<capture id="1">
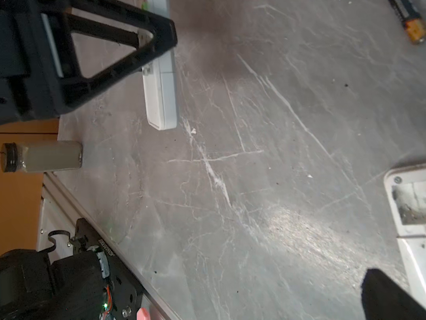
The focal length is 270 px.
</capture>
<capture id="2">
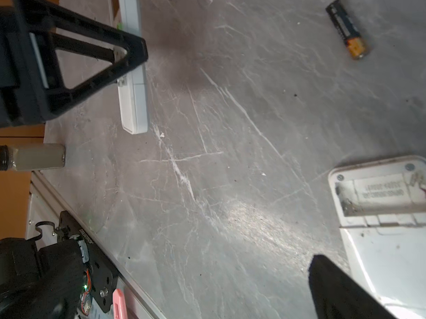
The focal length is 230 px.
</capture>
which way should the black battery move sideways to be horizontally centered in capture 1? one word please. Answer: Left
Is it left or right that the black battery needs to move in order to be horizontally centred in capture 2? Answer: Left
